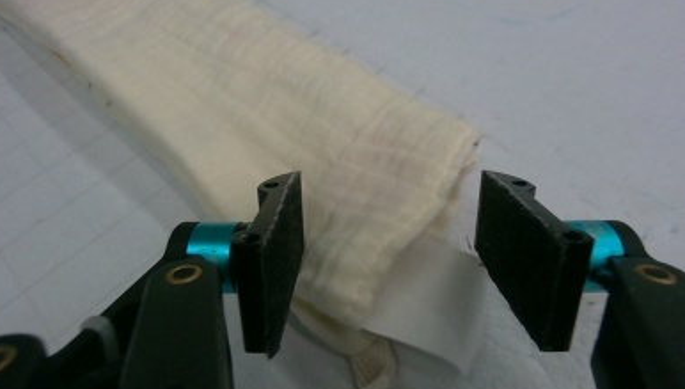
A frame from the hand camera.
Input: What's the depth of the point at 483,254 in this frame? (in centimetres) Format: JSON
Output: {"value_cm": 9.4}
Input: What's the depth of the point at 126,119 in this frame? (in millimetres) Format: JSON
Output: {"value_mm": 143}
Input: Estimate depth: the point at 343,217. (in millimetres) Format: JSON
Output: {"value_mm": 100}
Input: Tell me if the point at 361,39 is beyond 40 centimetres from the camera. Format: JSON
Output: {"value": false}
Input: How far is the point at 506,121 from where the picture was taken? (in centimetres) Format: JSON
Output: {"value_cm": 14.3}
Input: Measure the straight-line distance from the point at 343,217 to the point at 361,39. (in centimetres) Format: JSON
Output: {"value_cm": 10.4}
